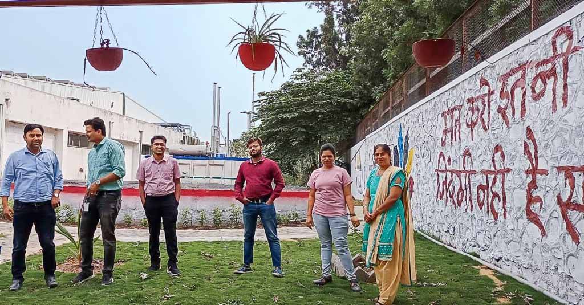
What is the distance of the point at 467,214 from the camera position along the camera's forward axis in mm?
7738

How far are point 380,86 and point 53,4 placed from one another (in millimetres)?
17758

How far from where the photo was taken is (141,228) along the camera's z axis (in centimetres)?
1173

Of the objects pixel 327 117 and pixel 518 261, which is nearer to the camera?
pixel 518 261

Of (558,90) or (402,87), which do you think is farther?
(402,87)

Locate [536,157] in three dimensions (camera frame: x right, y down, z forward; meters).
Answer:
(2.59, 0.05, 5.54)

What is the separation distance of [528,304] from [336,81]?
22040 millimetres

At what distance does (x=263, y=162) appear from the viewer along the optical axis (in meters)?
6.52

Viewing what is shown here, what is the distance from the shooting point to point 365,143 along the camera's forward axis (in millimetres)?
20016

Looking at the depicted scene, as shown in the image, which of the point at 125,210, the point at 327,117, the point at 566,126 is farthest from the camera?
the point at 327,117

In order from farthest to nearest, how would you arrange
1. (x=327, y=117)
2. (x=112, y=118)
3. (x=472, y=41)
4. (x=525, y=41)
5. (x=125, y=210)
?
(x=112, y=118)
(x=327, y=117)
(x=125, y=210)
(x=472, y=41)
(x=525, y=41)

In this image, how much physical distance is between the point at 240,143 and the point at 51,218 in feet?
131

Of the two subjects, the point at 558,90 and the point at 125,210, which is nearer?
the point at 558,90

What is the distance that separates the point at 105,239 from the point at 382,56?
48.5 feet

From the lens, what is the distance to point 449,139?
8.71 meters

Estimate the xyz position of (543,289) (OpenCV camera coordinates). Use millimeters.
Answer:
(2577, 1410, 5359)

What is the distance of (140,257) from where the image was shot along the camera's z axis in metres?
7.78

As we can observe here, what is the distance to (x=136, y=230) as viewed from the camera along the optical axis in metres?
11.3

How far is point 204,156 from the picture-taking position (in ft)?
102

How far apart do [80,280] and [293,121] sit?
20364 millimetres

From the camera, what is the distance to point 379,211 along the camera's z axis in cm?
521

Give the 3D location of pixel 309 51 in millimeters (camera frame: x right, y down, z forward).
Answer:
(1101, -6387, 33062)

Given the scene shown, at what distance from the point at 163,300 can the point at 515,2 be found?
5.47 meters
